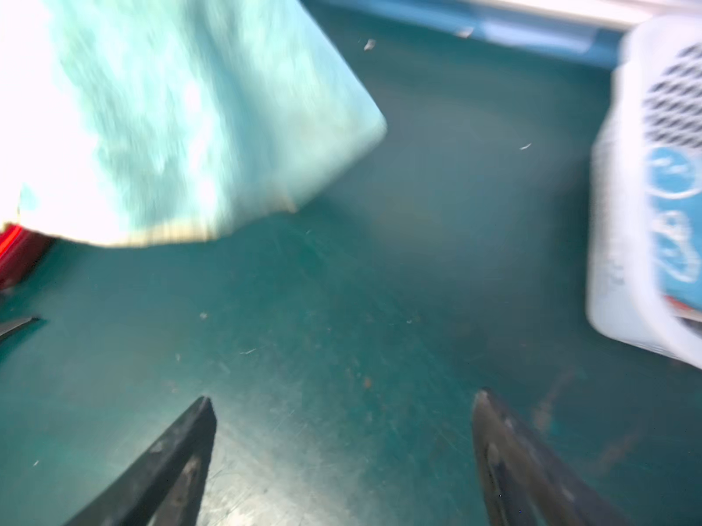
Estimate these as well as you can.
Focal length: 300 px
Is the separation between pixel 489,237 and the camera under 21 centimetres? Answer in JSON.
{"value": false}
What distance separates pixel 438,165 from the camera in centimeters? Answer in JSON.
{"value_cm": 32.9}
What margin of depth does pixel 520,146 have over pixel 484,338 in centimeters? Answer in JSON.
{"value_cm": 6.4}
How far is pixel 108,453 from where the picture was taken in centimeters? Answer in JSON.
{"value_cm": 24.6}
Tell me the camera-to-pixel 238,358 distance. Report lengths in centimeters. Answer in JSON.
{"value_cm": 26.8}
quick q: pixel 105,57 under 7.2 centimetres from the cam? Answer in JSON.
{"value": false}
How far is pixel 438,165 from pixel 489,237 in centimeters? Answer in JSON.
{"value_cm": 9.2}
